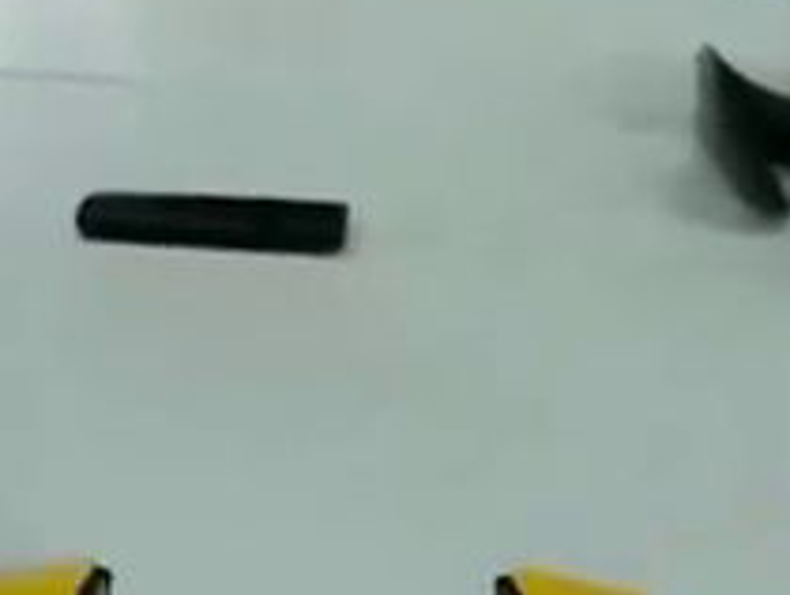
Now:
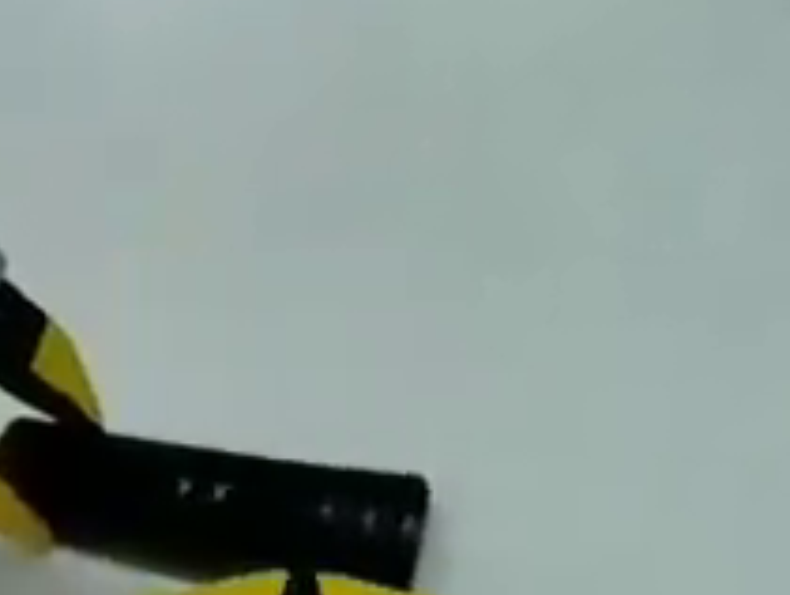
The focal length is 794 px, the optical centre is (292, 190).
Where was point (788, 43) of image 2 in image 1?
[608, 235]
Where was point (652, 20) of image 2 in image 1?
[477, 208]
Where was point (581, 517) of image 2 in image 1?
out of view
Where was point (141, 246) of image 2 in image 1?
out of view
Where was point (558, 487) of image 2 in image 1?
out of view
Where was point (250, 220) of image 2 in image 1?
[69, 367]
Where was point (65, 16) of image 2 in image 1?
out of view
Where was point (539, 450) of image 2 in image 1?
out of view
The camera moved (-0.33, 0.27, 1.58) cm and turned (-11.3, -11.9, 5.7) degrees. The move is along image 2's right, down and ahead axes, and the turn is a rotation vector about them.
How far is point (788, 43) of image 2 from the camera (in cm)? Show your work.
Same point in image 1: (608, 235)
Lens distortion: too large to triangulate
Depth by eye ≈ 34.6 cm
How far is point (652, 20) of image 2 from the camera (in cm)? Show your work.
Same point in image 1: (477, 208)
Lens distortion: too large to triangulate
Depth by eye ≈ 38.6 cm
